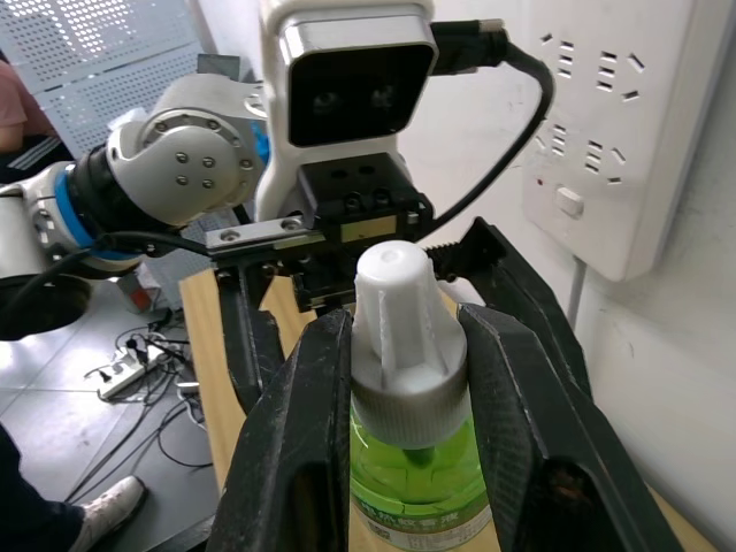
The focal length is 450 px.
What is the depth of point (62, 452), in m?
1.214
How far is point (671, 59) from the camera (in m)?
0.177
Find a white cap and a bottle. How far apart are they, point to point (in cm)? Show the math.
White cap: at (409, 376), depth ≈ 8.7 cm
Bottle: at (418, 488), depth ≈ 10.5 cm
Gap across the image ≈ 3.1 cm
Depth gap = 10.5 − 8.7 = 1.8 cm
Total distance = √(gap across the image² + depth gap²) = √(3.1² + 1.8²) = 3.6 cm
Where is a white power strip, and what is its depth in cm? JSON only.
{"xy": [635, 63], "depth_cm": 19.2}
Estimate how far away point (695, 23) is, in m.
0.166
